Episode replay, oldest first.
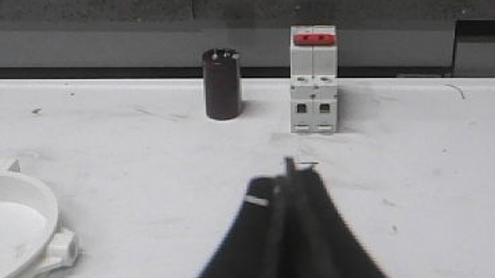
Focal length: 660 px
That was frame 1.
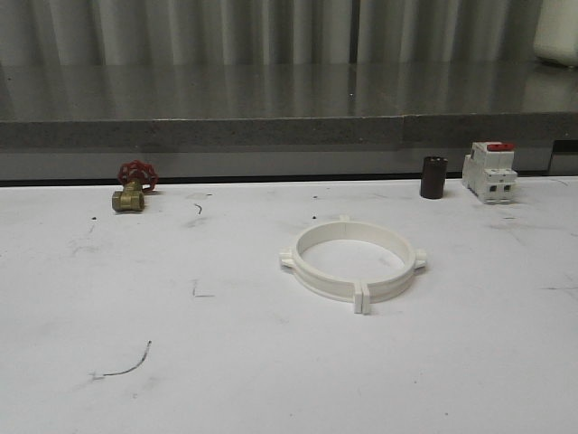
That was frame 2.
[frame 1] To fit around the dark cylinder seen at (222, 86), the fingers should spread 3.0 cm.
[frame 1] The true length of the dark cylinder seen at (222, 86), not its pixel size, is 5.7 cm.
